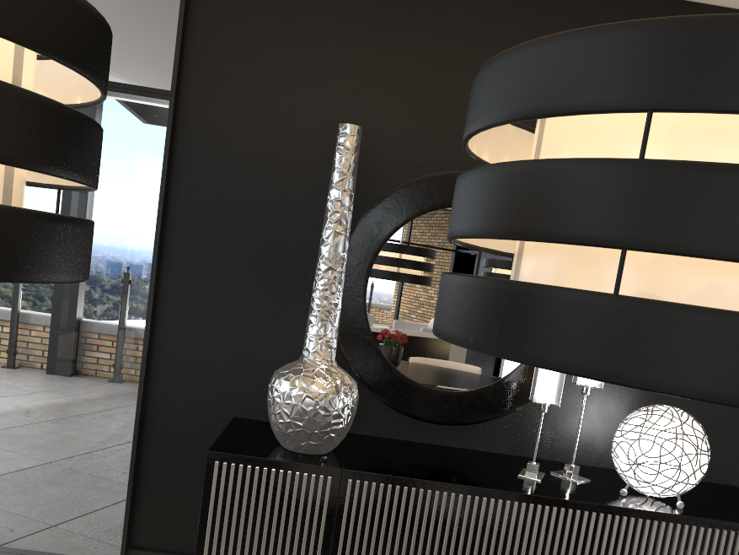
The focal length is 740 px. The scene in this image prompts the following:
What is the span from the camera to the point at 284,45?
3.14m

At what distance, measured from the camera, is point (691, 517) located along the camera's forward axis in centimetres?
261

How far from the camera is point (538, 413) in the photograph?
3189 millimetres

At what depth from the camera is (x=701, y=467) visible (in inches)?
105

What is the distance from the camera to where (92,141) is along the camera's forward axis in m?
0.76

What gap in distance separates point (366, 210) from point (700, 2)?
5.24 ft

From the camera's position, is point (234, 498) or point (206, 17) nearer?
point (234, 498)

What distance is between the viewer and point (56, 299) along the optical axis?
3115 mm

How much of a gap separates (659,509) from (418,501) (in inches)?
35.2

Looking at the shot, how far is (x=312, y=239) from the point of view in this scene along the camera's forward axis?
10.3 feet

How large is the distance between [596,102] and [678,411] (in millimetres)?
2473

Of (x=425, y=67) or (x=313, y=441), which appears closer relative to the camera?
(x=313, y=441)

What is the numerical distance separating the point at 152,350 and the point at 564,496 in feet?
5.82

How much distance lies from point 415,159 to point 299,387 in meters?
1.11

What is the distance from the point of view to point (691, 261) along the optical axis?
59cm

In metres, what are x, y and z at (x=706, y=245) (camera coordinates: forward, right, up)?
(0.52, 0.23, 0.02)

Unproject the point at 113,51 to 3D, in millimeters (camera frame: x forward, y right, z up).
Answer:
(3110, -1027, 899)

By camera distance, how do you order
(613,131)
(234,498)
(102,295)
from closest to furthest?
(613,131) < (234,498) < (102,295)

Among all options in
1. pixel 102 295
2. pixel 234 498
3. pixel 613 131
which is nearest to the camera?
pixel 613 131

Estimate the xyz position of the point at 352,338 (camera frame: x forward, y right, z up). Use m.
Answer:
(3.13, -0.07, -0.26)

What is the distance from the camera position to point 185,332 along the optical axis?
3.14m

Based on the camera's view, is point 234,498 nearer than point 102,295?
Yes

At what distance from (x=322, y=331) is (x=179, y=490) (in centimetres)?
106
